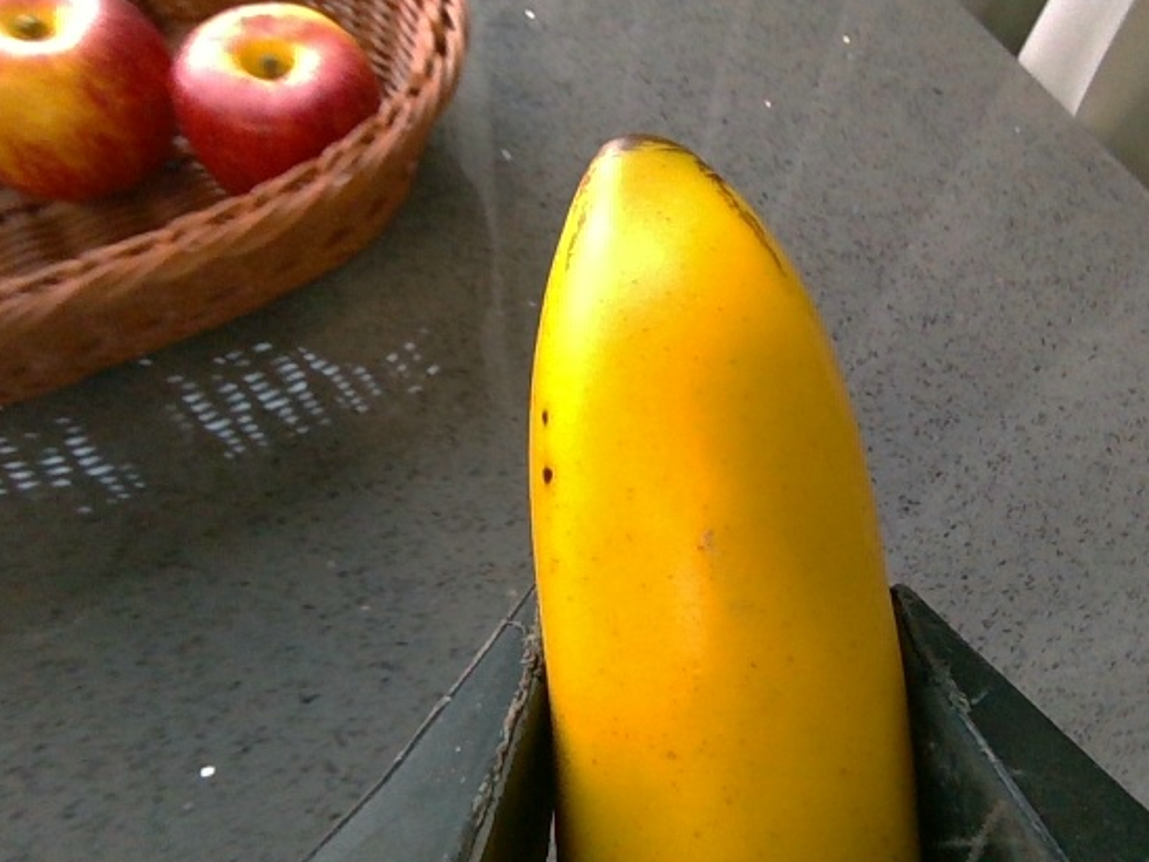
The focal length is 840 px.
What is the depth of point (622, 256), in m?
0.083
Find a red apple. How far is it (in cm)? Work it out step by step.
Pixel: (271, 80)
Edges: (180, 127), (354, 40)
Size in the image = √((354 − 180)² + (127 − 40)²) = 195 px
Actual size ≈ 6.8 cm
Depth = focal length × actual size ÷ size in the image = 840 × 6.8 ÷ 195 = 29.3 cm
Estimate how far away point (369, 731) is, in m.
0.254
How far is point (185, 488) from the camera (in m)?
0.285
